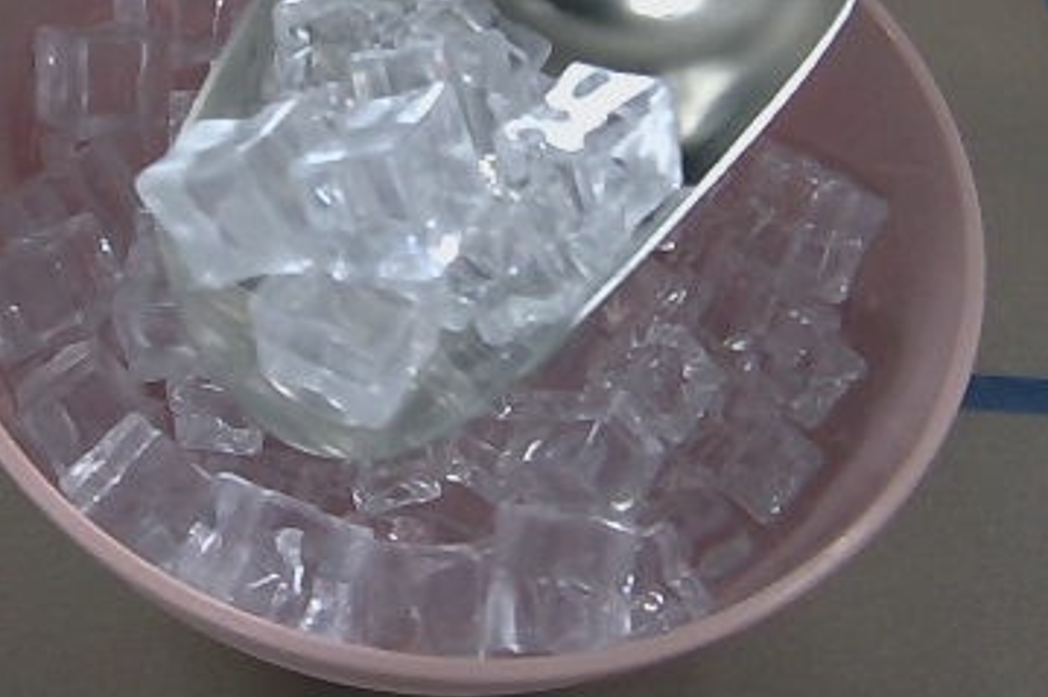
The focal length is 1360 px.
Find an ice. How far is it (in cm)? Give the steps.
Position in the image: (331, 336)
Edge pixels: (252, 334), (422, 363)
Apparent size = sqrt((422 - 252)**2 + (363 - 334)**2) = 172 px
Actual size ~ 2.7 cm
Distance = focal length * actual size / apparent size = 1360 * 2.7 / 172 = 21.3 cm
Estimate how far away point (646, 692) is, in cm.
29.9
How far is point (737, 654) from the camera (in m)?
0.305
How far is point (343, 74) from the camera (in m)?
0.227
